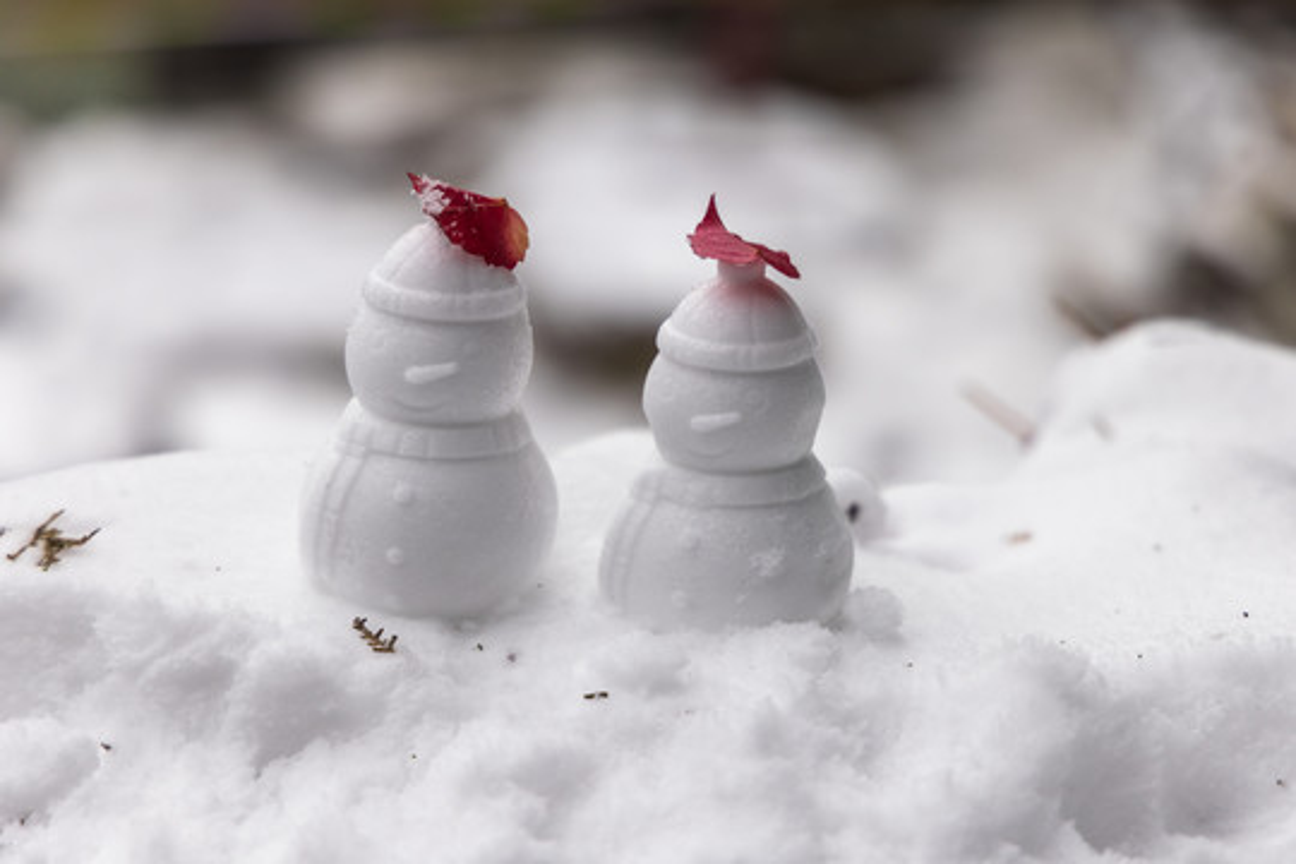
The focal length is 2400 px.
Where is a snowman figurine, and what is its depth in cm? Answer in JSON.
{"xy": [435, 426], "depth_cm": 62.4}
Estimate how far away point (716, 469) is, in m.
0.62
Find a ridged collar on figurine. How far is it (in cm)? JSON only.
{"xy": [433, 438], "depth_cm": 62.3}
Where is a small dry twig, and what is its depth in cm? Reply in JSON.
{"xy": [51, 543], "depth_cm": 64.5}
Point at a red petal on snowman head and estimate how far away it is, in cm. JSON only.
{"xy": [474, 222], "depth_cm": 61.2}
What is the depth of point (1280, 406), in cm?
80.1
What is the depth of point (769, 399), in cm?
60.9
